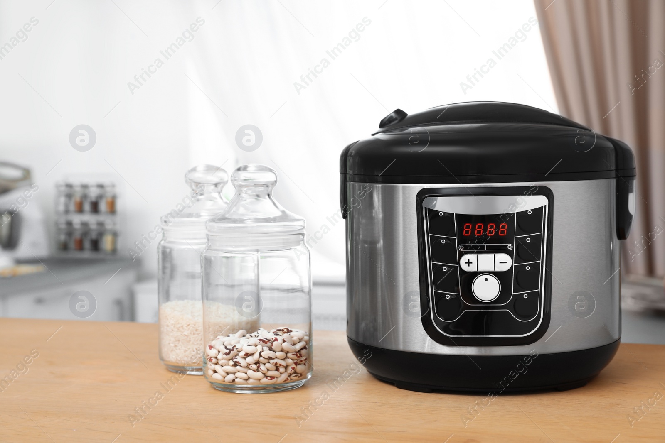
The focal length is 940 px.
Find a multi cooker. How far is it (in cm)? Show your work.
Position in the image: (485, 247)
Edges: (385, 380), (577, 123)
Apparent span = √((577 − 385)² + (380 − 123)²) = 321 px
Actual span ≈ 29.2 cm
Depth = focal length × actual span ÷ apparent span = 940 × 29.2 ÷ 321 = 85.5 cm
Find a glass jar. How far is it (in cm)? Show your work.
Position in the image: (257, 292)
Edges: (252, 165), (259, 392)
Apparent span = √((259 − 252)² + (392 − 165)²) = 227 px
Actual span ≈ 22.1 cm
Depth = focal length × actual span ÷ apparent span = 940 × 22.1 ÷ 227 = 91.5 cm
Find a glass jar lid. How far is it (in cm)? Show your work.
Position in the image: (254, 209)
Edges: (241, 243), (270, 167)
Apparent span = √((270 − 241)² + (243 − 167)²) = 81 px
Actual span ≈ 7.8 cm
Depth = focal length × actual span ÷ apparent span = 940 × 7.8 ÷ 81 = 90.5 cm
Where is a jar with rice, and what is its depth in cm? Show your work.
Position in the image: (189, 272)
Edges: (181, 372), (199, 167)
Apparent span = √((199 − 181)² + (372 − 167)²) = 206 px
Actual span ≈ 21.5 cm
Depth = focal length × actual span ÷ apparent span = 940 × 21.5 ÷ 206 = 98.1 cm
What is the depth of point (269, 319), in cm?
92.1
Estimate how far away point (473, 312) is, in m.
0.847
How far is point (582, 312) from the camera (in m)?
0.864
